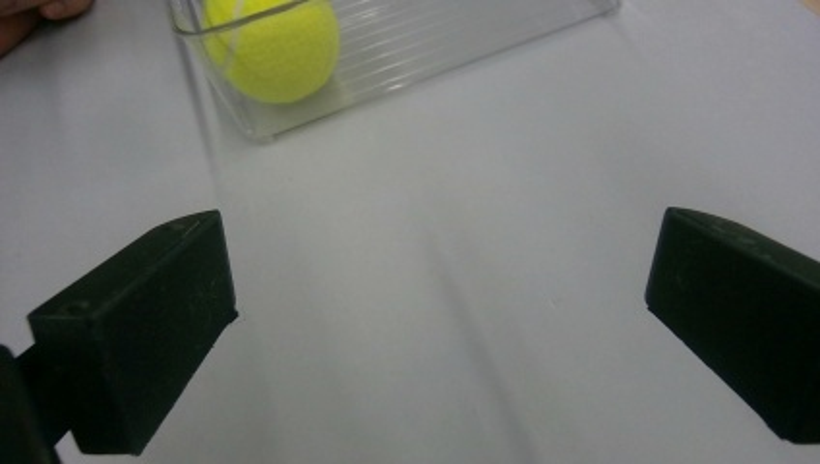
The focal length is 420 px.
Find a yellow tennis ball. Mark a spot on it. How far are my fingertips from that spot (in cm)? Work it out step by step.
Where the fingertips would meet: at (442, 256), depth ≈ 11.2 cm
Yellow tennis ball: at (275, 53), depth ≈ 19.9 cm
Ahead = object depth - fingertip depth = 19.9 - 11.2 = 8.7 cm
Right of the fingertips ≈ -7.2 cm
Down from the fingertips ≈ -9.1 cm
Straight-line distance = √(ahead² + right² + down²) = √(8.7² + (-7.2)² + (-9.1)²) = 14.5 cm
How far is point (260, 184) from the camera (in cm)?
23.0
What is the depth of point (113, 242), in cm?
21.9
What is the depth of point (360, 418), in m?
0.179
